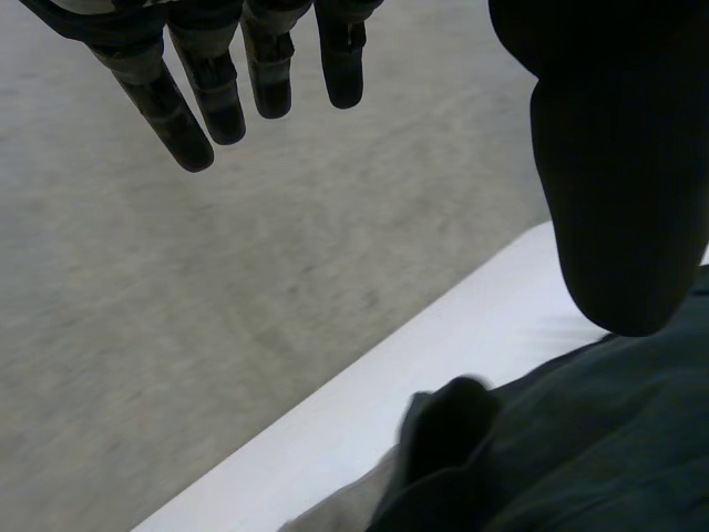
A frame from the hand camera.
Measured from the camera, the surface at 219,184 is 62.9 centimetres away.
The camera depth at the surface at 96,248 is 55.1 centimetres.
Seen from the camera, the surface at 117,309 lies at a depth of 55.8 centimetres.
The surface at 240,490 and the surface at 96,248 are 35.1 centimetres apart.
Along the camera's viewing axis, the surface at 450,163 is 84.3 centimetres out.
